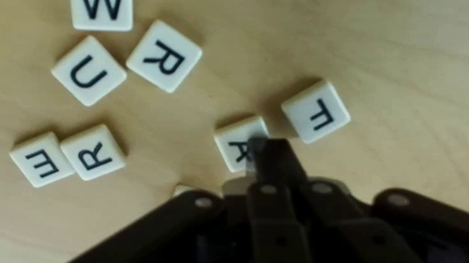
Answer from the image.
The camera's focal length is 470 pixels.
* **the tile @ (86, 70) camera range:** 15.2 cm
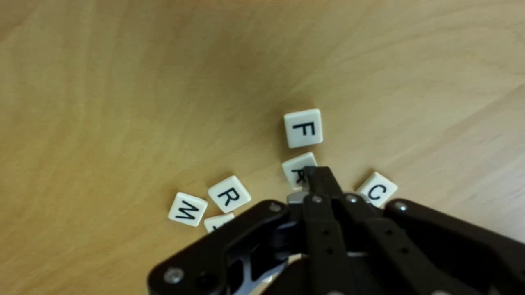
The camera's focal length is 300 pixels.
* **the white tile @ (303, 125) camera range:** 15.5 cm
